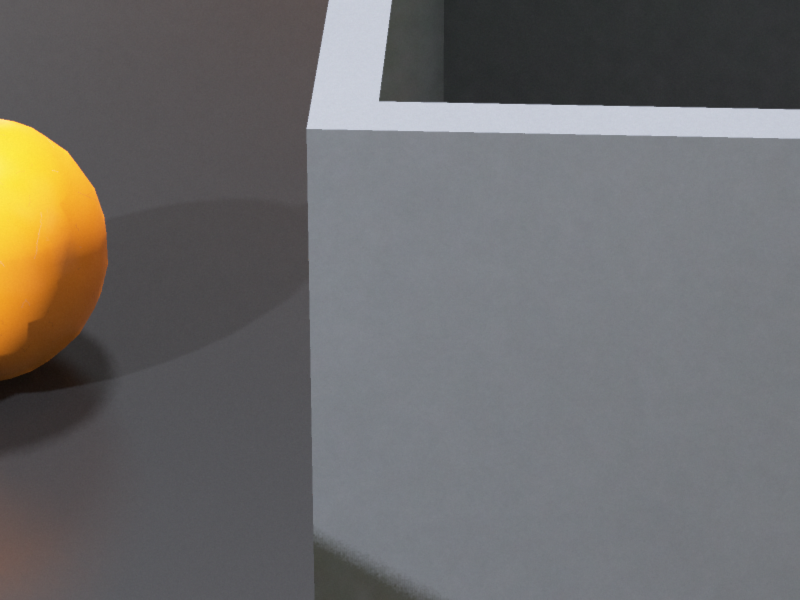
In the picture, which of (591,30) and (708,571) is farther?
(591,30)

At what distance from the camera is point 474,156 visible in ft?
1.294

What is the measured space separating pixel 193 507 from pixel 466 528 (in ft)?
1.024

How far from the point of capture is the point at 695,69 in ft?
2.169

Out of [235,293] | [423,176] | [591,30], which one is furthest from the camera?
[235,293]

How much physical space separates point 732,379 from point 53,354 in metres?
0.381

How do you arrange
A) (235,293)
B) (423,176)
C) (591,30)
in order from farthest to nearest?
(235,293), (591,30), (423,176)

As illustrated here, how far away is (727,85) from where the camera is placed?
0.663 m

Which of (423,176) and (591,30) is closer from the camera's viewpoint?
(423,176)

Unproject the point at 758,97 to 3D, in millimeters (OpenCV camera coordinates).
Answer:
(76, -43, 664)

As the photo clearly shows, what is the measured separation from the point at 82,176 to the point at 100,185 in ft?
0.349

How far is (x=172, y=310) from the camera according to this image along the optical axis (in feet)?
2.660

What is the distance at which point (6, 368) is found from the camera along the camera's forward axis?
0.758m

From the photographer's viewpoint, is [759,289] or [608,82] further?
[608,82]

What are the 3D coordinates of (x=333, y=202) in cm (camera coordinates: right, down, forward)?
(-0.8, -1.2, 39.8)

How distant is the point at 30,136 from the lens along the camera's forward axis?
2.506 feet

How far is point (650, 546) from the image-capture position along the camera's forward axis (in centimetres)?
42.1

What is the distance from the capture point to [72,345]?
79.5 cm

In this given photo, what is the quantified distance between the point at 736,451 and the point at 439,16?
0.765ft

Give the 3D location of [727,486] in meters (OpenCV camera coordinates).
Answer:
(0.043, 0.025, 0.416)

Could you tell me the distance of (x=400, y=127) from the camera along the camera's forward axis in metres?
0.394

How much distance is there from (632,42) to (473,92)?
3.5cm

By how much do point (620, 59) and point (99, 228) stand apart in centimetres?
16.2
